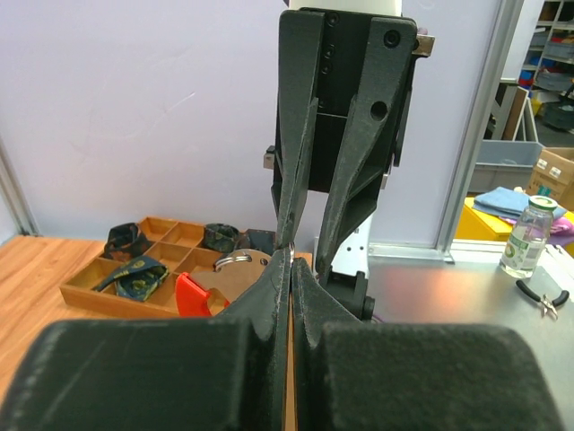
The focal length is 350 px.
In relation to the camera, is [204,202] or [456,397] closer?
[456,397]

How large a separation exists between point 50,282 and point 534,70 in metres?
6.378

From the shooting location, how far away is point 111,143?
0.759 meters

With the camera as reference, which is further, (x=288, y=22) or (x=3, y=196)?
(x=3, y=196)

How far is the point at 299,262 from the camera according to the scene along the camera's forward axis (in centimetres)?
13.0

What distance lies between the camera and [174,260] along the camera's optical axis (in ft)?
2.409

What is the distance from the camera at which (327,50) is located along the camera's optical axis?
0.588 ft

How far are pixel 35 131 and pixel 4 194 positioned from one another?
18.7 centimetres

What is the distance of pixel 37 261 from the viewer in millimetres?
745

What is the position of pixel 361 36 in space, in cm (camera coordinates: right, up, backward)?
(3.4, 9.0, -17.2)

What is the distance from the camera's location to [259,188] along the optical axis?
0.785 m

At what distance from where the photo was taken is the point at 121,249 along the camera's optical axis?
2.188 ft

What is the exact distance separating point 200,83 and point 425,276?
0.603 m

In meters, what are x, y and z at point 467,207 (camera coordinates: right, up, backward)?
(0.628, 0.039, -1.248)

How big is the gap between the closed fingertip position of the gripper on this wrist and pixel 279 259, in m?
0.017

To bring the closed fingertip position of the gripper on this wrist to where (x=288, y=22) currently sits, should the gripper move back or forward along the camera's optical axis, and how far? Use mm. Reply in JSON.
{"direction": "forward", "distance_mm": 18}

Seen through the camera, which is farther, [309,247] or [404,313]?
[309,247]

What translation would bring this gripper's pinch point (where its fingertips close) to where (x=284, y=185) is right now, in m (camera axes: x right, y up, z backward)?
(-0.003, 0.034, -0.015)

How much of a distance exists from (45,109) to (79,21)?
0.674 feet

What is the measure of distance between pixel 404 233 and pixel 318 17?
0.710 m

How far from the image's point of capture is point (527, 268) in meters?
0.713

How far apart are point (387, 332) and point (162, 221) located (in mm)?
846

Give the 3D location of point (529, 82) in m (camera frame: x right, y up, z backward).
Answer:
(3.539, 2.036, -5.165)

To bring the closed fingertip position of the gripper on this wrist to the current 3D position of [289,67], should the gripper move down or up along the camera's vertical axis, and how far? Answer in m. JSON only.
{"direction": "up", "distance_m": 0.093}

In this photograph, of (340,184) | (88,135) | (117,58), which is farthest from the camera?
(88,135)

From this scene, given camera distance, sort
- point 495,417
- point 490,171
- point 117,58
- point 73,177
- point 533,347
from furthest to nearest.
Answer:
point 490,171, point 73,177, point 117,58, point 533,347, point 495,417

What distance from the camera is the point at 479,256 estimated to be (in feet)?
2.623
